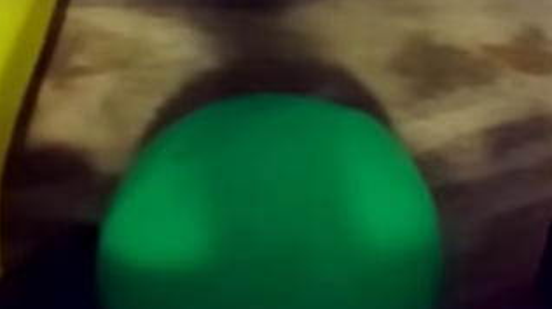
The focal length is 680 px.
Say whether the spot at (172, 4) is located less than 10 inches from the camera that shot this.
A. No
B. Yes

B. Yes

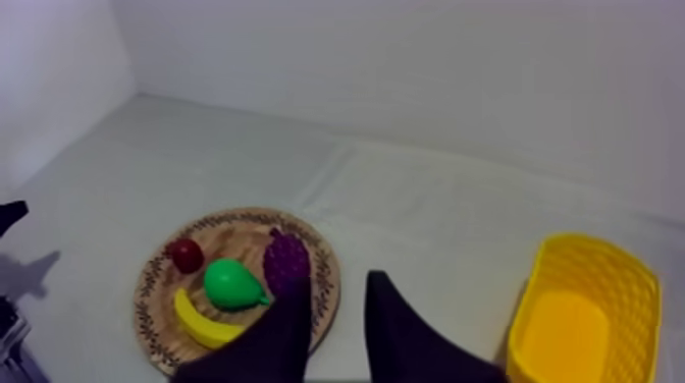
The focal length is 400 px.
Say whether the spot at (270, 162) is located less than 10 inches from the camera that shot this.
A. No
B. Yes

A. No

